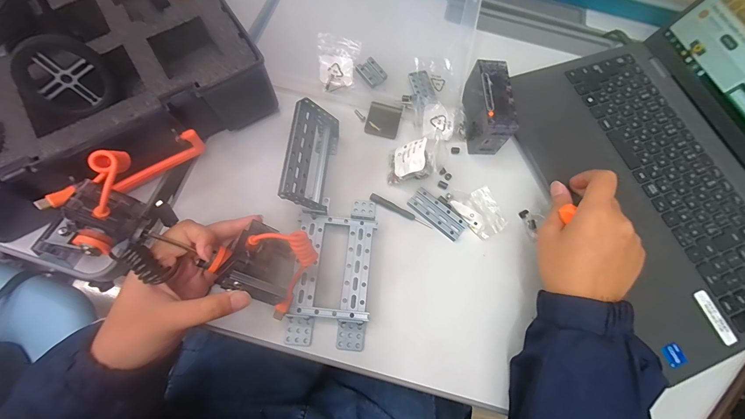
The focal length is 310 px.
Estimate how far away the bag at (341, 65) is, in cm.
37.1
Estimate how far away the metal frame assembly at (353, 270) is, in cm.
30.2
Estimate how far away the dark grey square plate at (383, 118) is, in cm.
36.4
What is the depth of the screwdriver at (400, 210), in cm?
33.1
